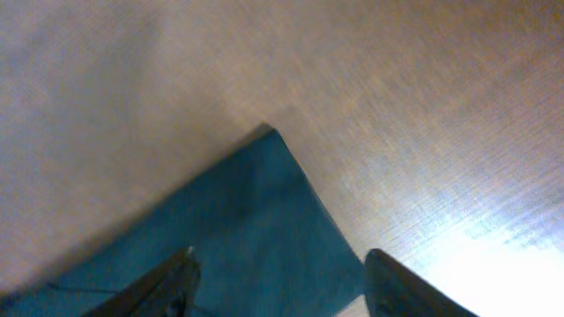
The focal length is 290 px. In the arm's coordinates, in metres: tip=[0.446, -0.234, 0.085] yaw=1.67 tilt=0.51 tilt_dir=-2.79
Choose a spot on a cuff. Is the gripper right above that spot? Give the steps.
Cuff: at (256, 219)
Going straight down, the gripper lands at: (299, 221)
Offset right in the image ≈ -0.029 m
Offset up in the image ≈ 0.001 m
Image right, in the arm's axes = (cos(yaw), sin(yaw)) = (cos(1.67), sin(1.67)) = (-0.099, 0.995)
Image up, in the arm's axes = (-sin(yaw), cos(yaw)) = (-0.995, -0.099)
Move = offset right * image right + offset up * image up = -0.029 * (-0.099, 0.995) + 0.001 * (-0.995, -0.099) = (0.002, -0.029) m
New position = tip + move = (0.446, -0.234) + (0.002, -0.029) = (0.448, -0.263) m
Length of the move = sqrt(0.002^2 + (-0.029)^2) = 0.029 m
Lined up (within 0.02 m)? 0.029 >= 0.02, so no
